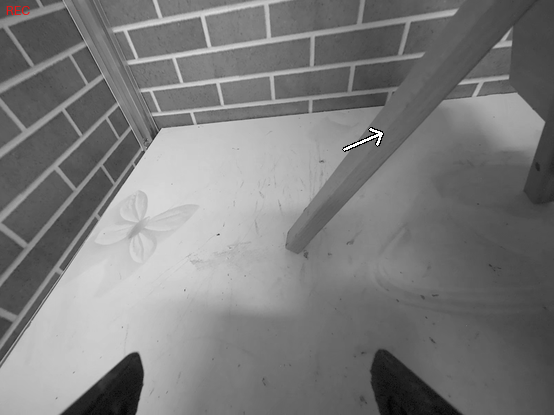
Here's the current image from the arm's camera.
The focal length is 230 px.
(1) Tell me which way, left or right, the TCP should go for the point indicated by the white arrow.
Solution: Right.
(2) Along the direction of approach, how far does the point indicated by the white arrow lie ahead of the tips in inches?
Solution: 2.4 inches.
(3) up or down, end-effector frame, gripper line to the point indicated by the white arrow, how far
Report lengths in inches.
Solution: Up 2.9 inches.
